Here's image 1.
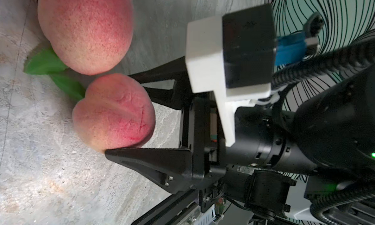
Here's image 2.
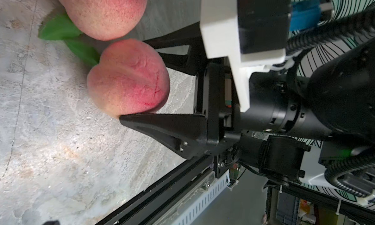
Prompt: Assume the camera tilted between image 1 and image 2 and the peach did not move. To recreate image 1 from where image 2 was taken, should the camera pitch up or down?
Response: Up.

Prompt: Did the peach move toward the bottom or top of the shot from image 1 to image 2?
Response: Top.

